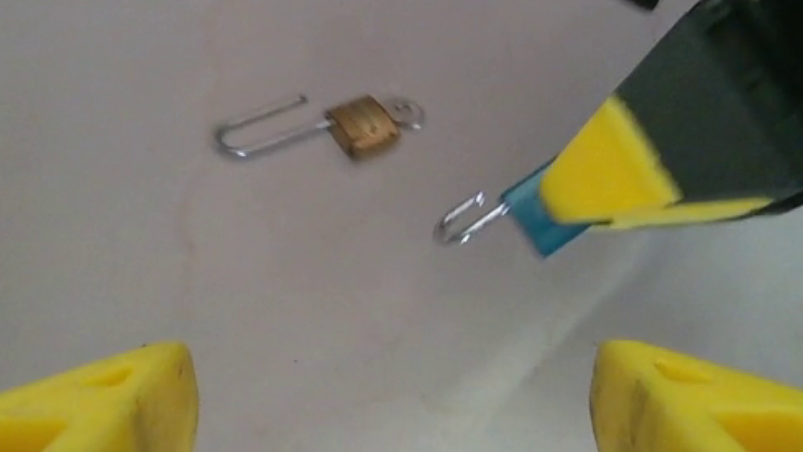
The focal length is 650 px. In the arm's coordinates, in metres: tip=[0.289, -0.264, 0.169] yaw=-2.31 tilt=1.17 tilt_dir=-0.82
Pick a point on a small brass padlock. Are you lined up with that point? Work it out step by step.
Small brass padlock: pixel (362, 125)
Going straight down, the gripper lands: below the picture
Gap right in the picture: about 0.012 m
Gap up in the picture: about 0.171 m
Picture right, in the arm's axes = (cos(yaw), sin(yaw)) = (cos(-2.31), sin(-2.31)) = (-0.674, -0.739)
Picture up, in the arm's axes = (-sin(yaw), cos(yaw)) = (0.739, -0.674)
Move = gap right * picture right + gap up * picture up = 0.012 * (-0.674, -0.739) + 0.171 * (0.739, -0.674) = (0.118, -0.124) m
Goal = tip + move = (0.289, -0.264) + (0.118, -0.124) = (0.407, -0.388) m
Length of the move = sqrt(0.118^2 + (-0.124)^2) = 0.171 m
Lined up (within 0.02 m)? 0.171 >= 0.02, so no
